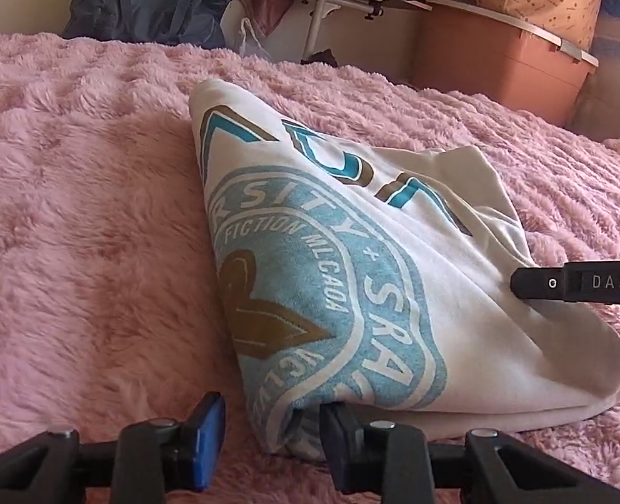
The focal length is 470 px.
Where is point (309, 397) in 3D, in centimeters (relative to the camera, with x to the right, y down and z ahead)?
(0.0, 4.4, 13.6)

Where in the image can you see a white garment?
(357, 282)

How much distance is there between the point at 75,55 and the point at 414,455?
2.385ft

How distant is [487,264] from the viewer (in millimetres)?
266

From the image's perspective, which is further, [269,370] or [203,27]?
[203,27]

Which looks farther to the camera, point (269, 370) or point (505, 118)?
point (505, 118)

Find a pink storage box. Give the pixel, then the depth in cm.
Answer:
(500, 64), 125.6 cm

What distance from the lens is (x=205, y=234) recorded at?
10.31 inches

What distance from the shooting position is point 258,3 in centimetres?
145.6

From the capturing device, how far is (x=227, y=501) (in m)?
0.137

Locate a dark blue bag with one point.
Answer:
[150,1]

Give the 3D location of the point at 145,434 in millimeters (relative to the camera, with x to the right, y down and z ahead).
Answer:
(-33, 37, 85)

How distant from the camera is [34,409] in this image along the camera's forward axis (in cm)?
14.1

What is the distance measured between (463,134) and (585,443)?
514mm

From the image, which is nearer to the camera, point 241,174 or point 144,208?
point 241,174

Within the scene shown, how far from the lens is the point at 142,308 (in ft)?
0.674

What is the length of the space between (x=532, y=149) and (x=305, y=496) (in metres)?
0.723

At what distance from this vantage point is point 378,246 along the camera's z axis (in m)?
0.202

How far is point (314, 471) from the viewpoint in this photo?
0.497 ft

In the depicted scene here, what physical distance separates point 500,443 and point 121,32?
57.45 inches
